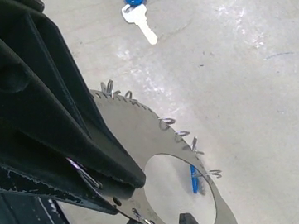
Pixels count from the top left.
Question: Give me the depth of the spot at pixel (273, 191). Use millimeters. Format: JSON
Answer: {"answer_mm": 337}

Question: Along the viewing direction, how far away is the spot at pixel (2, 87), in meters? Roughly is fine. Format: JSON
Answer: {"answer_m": 0.09}

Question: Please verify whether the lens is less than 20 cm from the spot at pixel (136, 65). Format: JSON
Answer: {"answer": false}

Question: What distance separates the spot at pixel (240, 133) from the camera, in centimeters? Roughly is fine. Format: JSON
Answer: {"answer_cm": 35}

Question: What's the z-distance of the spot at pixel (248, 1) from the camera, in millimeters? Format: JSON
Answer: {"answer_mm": 378}

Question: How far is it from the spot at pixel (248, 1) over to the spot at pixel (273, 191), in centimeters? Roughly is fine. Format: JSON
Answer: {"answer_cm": 20}

